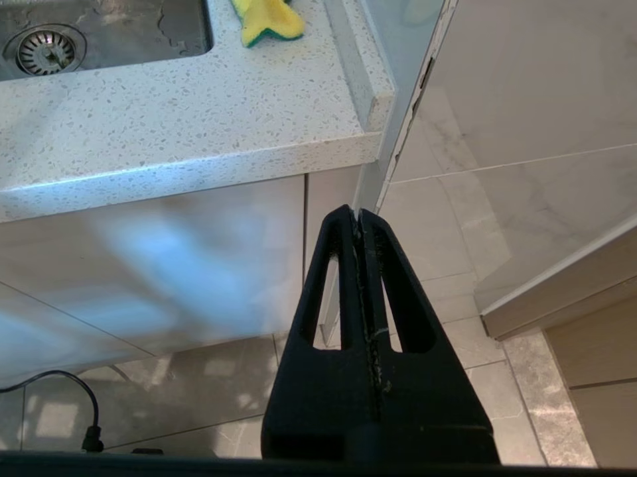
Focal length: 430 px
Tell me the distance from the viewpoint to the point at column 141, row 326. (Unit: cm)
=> 63.5 cm
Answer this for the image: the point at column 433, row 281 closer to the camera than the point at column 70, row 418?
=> yes
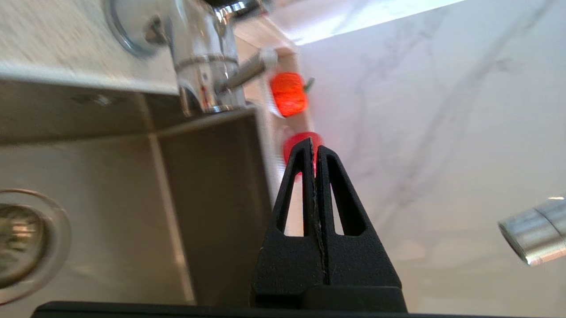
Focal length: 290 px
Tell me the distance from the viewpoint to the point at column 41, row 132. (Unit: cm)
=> 32.5 cm
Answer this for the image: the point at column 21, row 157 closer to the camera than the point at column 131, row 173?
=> yes
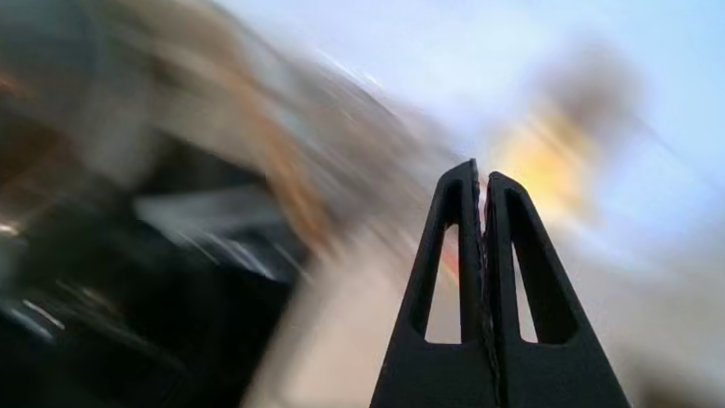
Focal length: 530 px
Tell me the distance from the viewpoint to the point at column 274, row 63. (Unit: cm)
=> 48.4 cm
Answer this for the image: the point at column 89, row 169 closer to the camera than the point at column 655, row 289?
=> yes
